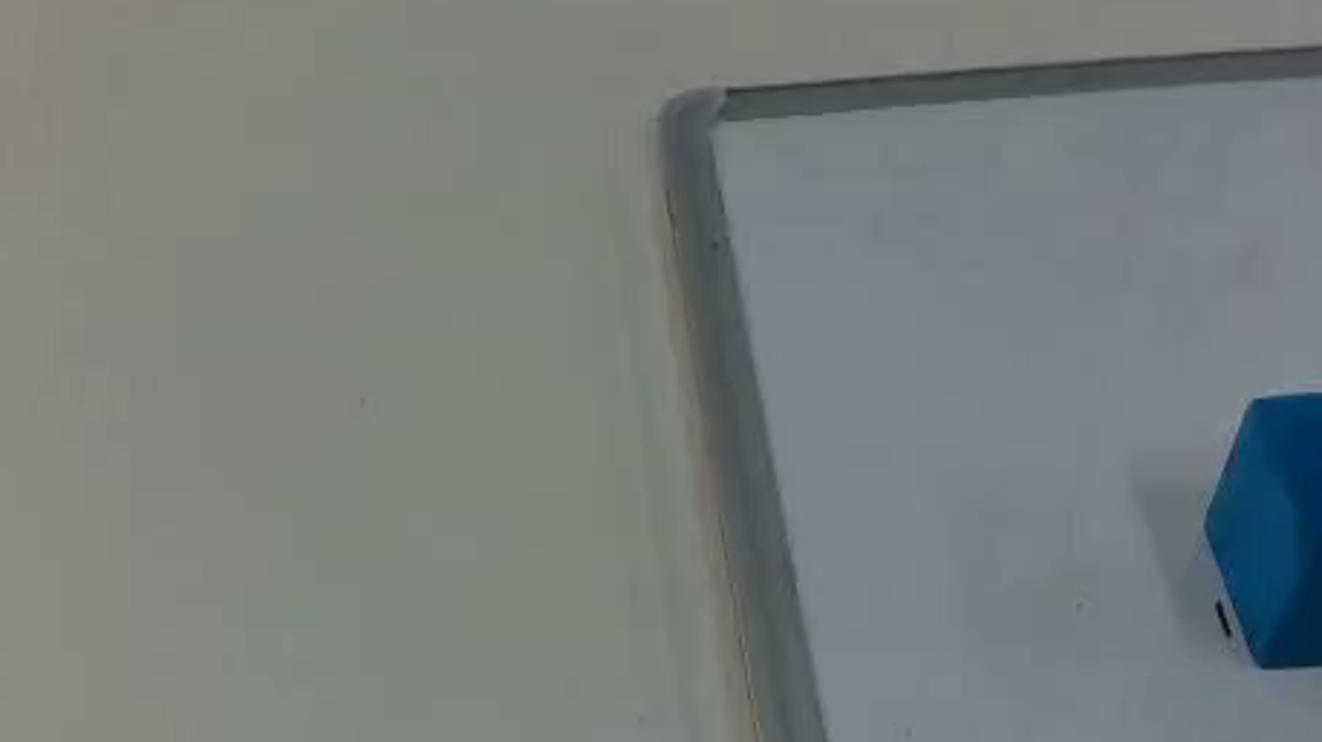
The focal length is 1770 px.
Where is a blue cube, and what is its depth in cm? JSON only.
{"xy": [1291, 526], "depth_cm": 42.3}
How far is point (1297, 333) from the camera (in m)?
0.53
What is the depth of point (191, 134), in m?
0.62
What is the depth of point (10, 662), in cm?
47.6
